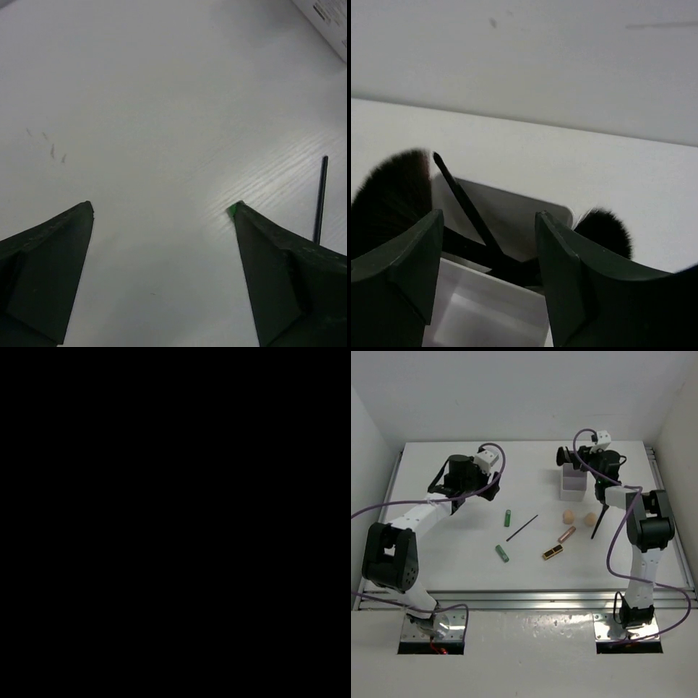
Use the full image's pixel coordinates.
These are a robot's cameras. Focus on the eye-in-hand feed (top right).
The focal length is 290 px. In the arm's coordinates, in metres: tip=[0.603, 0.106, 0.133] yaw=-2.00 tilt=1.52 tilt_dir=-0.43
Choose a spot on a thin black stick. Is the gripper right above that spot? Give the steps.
Thin black stick: pixel (468, 206)
Spot straight below the gripper: (502, 262)
Error right in the picture ≈ -0.016 m
Error up in the picture ≈ 0.021 m
Picture right, in the arm's axes = (cos(yaw), sin(yaw)) = (cos(-2.00), sin(-2.00)) = (-0.416, -0.909)
Picture up, in the arm's axes = (-sin(yaw), cos(yaw)) = (0.909, -0.416)
Move = error right × picture right + error up × picture up = -0.016 × (-0.416, -0.909) + 0.021 × (0.909, -0.416) = (0.026, 0.006) m
New position = tip + move = (0.603, 0.106) + (0.026, 0.006) = (0.629, 0.112) m
Length of the move = √(0.026² + 0.006²) = 0.027 m
Lined up (within 0.02 m)? 0.027 ≥ 0.02, so no
